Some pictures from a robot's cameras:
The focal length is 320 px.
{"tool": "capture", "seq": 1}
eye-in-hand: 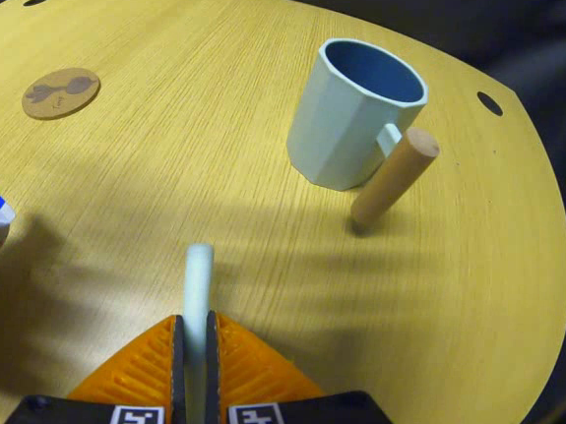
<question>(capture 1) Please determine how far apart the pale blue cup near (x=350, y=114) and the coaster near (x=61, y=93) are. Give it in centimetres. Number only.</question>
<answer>26.6</answer>
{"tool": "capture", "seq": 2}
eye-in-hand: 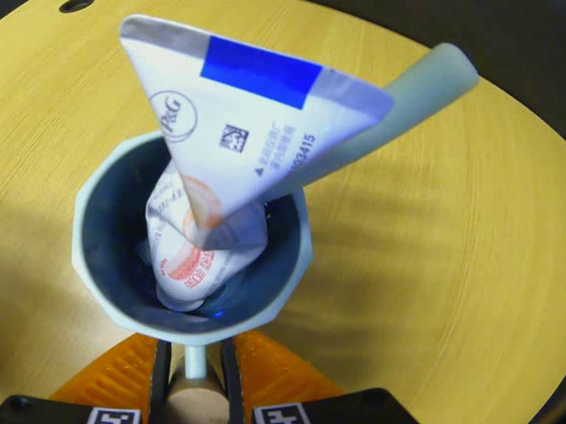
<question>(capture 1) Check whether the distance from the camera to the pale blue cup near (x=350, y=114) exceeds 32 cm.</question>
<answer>no</answer>
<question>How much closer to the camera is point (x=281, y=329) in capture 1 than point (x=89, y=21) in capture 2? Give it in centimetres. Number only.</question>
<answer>7.0</answer>
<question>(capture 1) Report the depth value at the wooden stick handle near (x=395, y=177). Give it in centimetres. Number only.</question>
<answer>16.8</answer>
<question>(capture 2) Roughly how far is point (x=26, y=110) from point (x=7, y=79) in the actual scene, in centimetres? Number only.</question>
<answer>7.8</answer>
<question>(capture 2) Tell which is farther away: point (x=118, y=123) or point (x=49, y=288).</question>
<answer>point (x=118, y=123)</answer>
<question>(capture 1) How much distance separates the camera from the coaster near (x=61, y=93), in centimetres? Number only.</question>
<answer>22.9</answer>
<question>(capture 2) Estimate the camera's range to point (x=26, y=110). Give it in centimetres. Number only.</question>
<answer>19.8</answer>
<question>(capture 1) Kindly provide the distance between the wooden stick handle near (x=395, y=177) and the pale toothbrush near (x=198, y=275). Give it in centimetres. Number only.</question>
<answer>11.9</answer>
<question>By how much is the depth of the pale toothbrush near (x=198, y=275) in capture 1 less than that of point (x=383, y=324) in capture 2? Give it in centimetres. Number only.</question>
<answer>6.4</answer>
